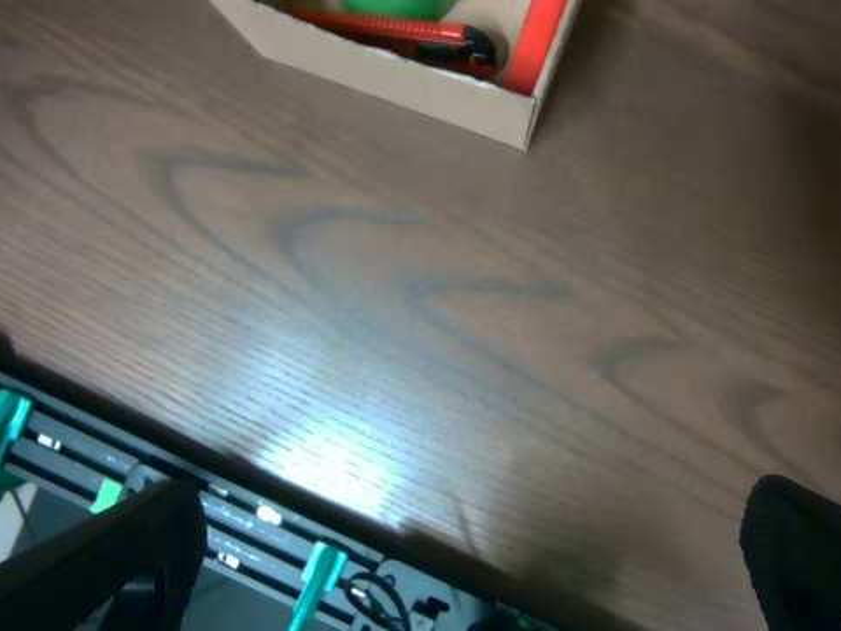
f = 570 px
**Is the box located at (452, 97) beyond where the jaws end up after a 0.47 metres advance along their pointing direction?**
no

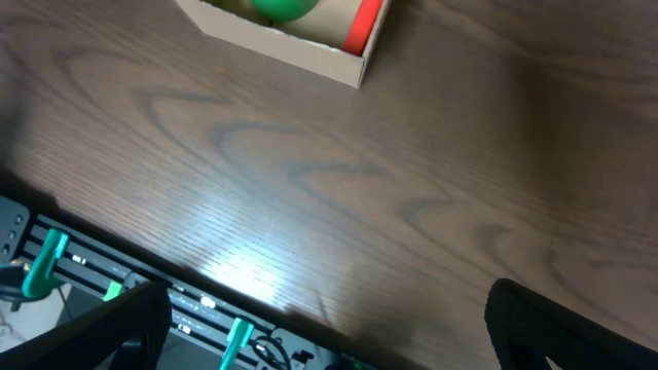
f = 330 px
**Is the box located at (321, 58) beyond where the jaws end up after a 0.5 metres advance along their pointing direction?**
no

